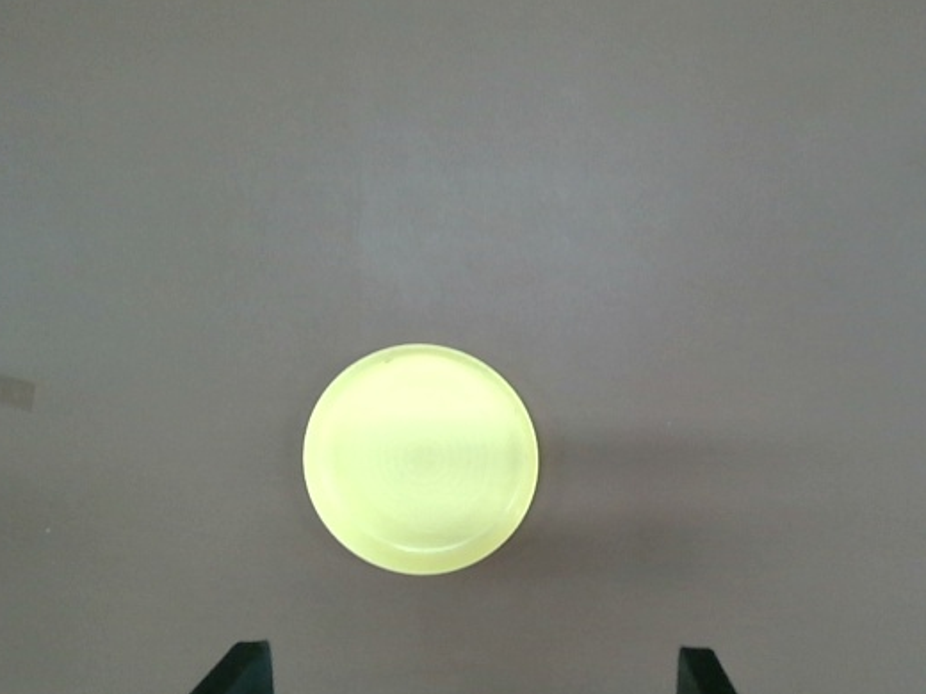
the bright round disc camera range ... 0.56 metres
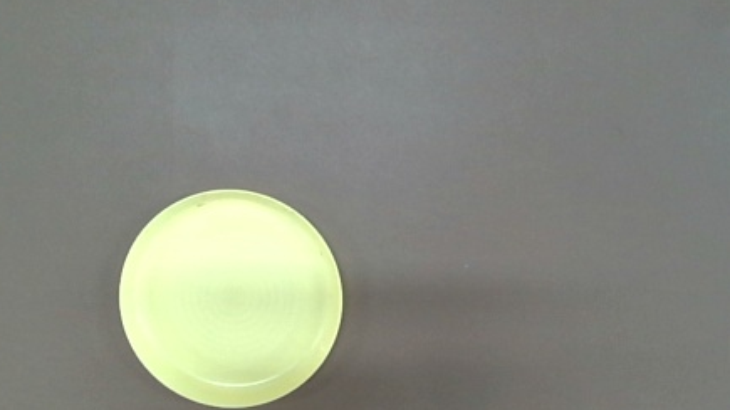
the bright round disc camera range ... 0.55 metres
